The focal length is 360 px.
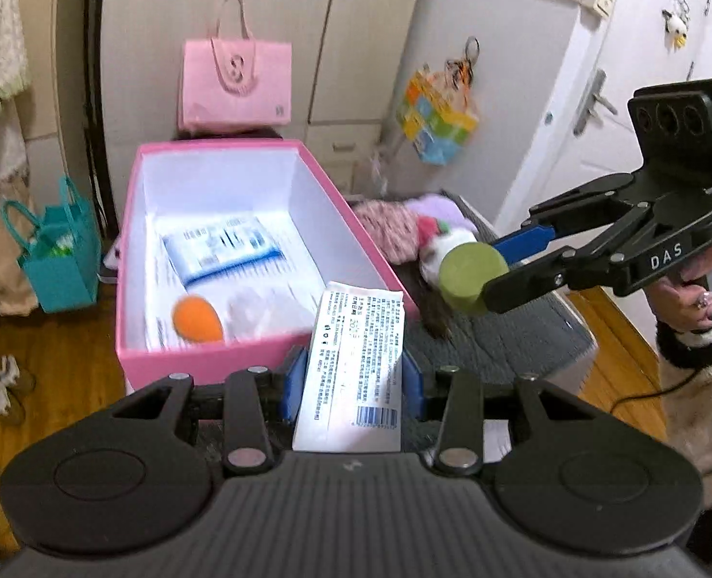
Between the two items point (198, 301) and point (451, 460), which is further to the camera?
point (198, 301)

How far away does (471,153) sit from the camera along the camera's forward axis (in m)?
1.03

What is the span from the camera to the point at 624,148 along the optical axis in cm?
100.6

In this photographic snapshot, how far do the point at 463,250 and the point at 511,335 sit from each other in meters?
0.28

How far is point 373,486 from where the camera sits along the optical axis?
0.183 feet

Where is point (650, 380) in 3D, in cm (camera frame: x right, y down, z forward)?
(151.8, 49.6, 135.6)

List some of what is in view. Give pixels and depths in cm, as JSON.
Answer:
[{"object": "pink box", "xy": [210, 358], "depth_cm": 20.7}, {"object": "orange sponge", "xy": [198, 319], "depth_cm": 29.5}, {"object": "white printed packet", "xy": [355, 372], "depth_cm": 14.4}, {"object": "blue-striped packet", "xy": [222, 249], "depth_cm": 39.1}]

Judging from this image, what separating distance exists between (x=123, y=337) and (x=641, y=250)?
0.937 feet

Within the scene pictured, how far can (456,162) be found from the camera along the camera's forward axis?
110.0 cm

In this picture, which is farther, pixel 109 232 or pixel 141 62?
pixel 109 232

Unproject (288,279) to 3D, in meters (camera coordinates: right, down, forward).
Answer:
(-0.076, -0.011, 0.406)

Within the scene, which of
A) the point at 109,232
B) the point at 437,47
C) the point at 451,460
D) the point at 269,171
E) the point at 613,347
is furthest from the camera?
the point at 613,347

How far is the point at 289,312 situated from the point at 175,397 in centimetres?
25.2

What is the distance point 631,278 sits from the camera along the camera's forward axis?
0.429 ft

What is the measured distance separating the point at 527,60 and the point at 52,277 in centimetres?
141.2

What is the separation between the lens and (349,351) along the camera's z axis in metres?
0.15

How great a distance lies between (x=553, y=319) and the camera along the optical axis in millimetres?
466

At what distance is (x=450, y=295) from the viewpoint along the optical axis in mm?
190
